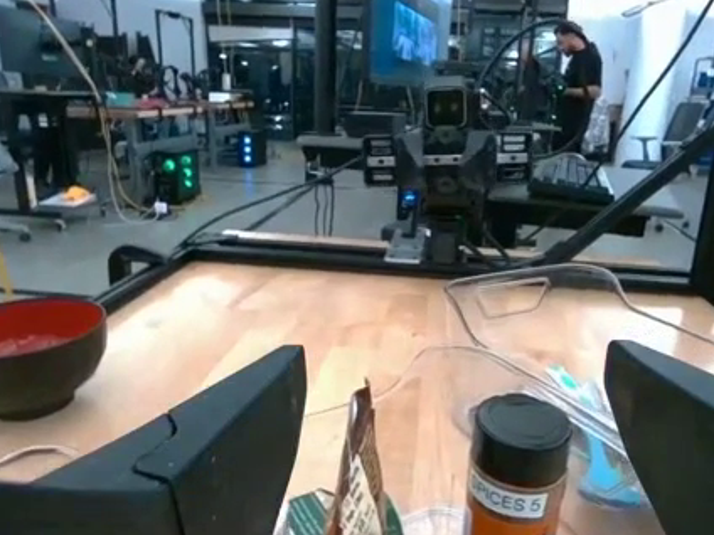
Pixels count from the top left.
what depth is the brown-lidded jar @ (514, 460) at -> ~9.1 inches
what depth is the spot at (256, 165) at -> ~216.0 inches
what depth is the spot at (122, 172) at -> ~173.3 inches
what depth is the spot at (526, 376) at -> ~19.7 inches
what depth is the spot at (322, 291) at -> ~27.7 inches
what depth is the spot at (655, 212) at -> ~34.9 inches
